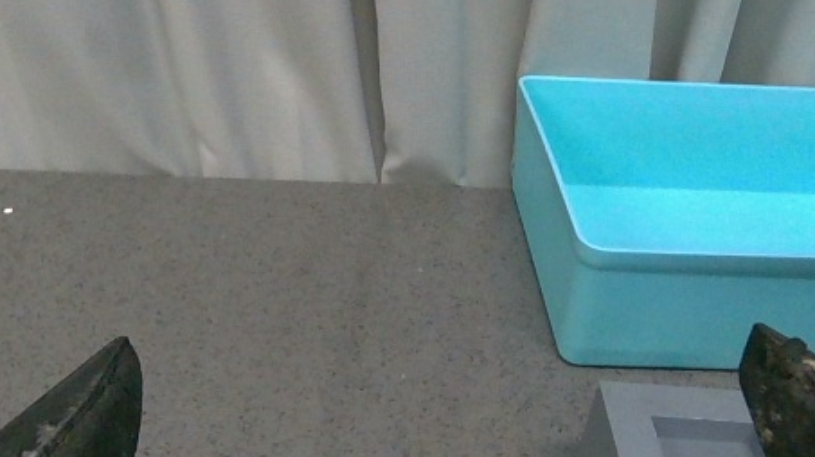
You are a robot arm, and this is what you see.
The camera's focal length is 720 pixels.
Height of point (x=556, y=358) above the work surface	0 centimetres.
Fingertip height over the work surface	26 centimetres.
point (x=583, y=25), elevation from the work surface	15 centimetres.
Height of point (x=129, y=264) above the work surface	0 centimetres.
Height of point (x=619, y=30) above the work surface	15 centimetres.
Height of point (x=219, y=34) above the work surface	13 centimetres.
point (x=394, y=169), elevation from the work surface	2 centimetres.
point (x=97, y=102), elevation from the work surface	8 centimetres.
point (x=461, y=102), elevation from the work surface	9 centimetres.
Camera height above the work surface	34 centimetres.
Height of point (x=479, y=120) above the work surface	6 centimetres.
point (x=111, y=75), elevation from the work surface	10 centimetres.
